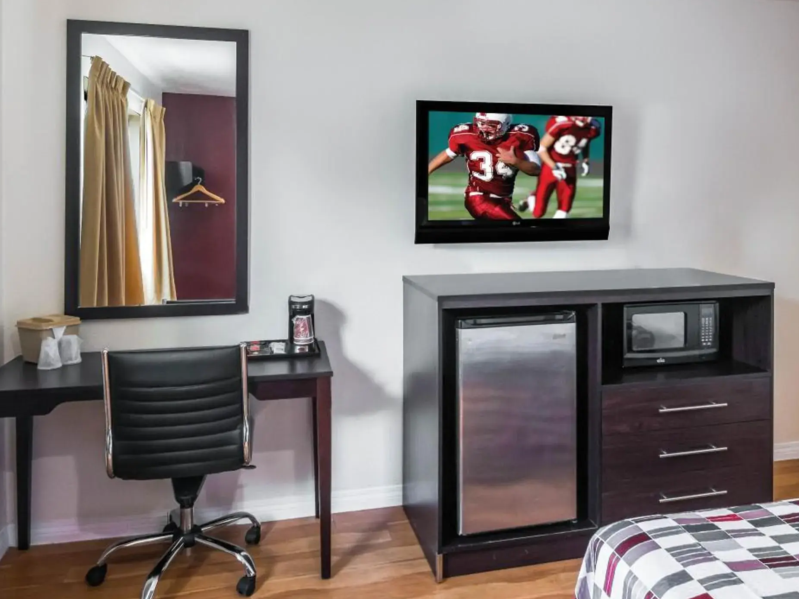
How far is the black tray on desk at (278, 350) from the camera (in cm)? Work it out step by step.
Endpoints: (244, 346), (323, 342)
Actual span ~ 32.7 cm
Apparent span = sqrt((323 - 244)**2 + (346 - 342)**2) = 79 px
Focal length ~ 720 px
Distance from the camera = focal length * actual span / apparent span = 720 * 32.7 / 79 = 298.0 cm
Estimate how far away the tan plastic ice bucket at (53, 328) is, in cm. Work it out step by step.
Endpoints: (15, 325), (79, 325)
Actual span ~ 24.7 cm
Apparent span = 79 - 15 = 64 px
Distance from the camera = focal length * actual span / apparent span = 720 * 24.7 / 64 = 277.9 cm
